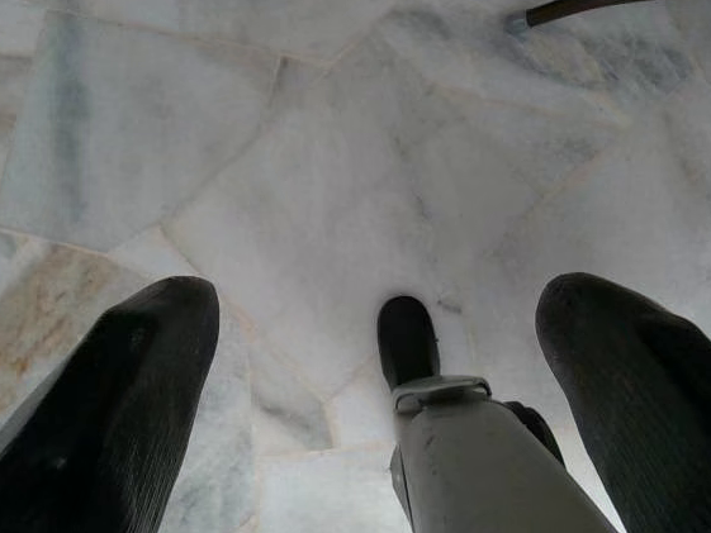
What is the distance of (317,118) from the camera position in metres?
0.678

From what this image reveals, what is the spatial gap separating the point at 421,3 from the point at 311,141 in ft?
0.770

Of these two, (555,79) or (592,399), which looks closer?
(592,399)

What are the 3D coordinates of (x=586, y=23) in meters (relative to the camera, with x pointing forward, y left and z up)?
(0.669, -0.300, 0.317)

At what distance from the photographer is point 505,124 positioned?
2.189ft

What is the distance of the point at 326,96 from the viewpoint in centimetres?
67.8

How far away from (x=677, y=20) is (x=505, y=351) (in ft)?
1.581

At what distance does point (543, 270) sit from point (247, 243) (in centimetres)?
38.1

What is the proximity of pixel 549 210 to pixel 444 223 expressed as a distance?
0.134 metres

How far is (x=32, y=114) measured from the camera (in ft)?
2.294

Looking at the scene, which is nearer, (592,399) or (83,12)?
(592,399)

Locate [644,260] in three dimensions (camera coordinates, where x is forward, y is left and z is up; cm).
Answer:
(65.5, -36.5, 0.8)

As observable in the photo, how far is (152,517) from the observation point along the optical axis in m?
0.073

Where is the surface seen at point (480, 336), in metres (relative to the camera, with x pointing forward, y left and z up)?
(0.654, -0.159, -0.088)

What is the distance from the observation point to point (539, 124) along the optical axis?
66.6cm

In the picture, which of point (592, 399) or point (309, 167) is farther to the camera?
point (309, 167)

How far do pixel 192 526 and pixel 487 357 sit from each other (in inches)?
17.20

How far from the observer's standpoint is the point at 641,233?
2.154 feet

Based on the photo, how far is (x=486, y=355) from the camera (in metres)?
0.653

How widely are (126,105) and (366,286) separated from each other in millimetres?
410

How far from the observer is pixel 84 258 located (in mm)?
686
